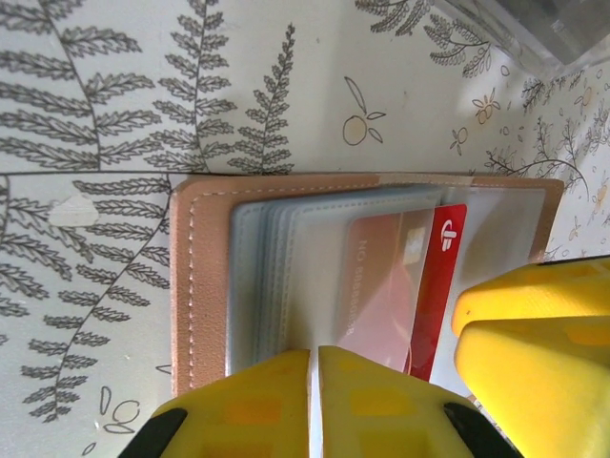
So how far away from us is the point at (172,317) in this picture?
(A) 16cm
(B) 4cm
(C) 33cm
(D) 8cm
(D) 8cm

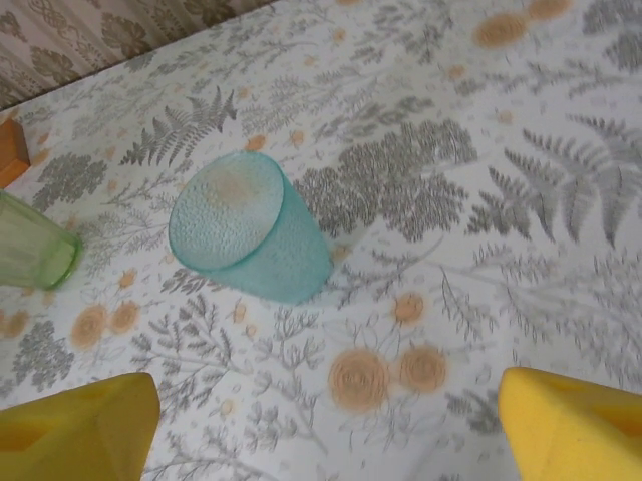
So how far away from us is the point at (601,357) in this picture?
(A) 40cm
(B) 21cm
(B) 21cm

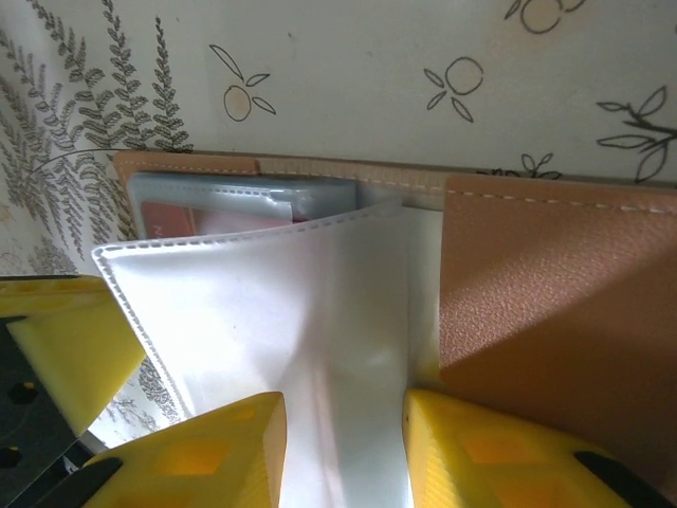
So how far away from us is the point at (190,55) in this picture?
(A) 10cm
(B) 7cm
(A) 10cm

